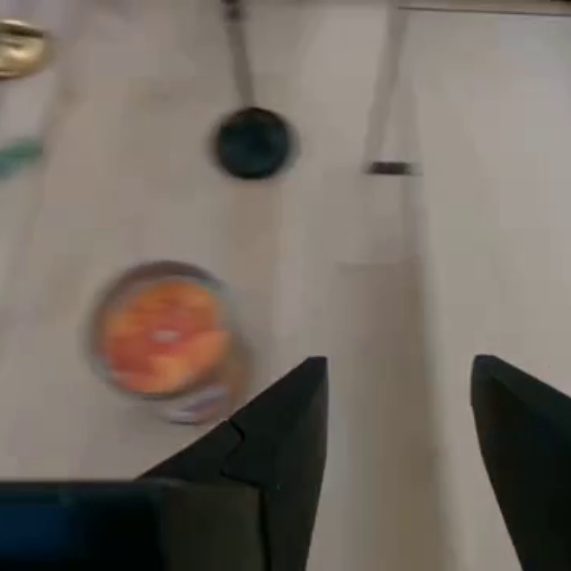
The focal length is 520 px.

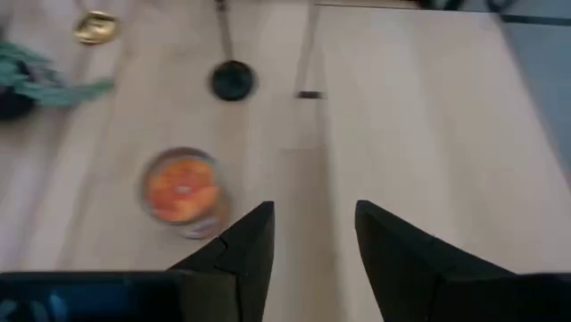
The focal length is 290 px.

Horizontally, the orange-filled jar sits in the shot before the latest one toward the left.
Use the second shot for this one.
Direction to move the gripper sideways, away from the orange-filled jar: right.
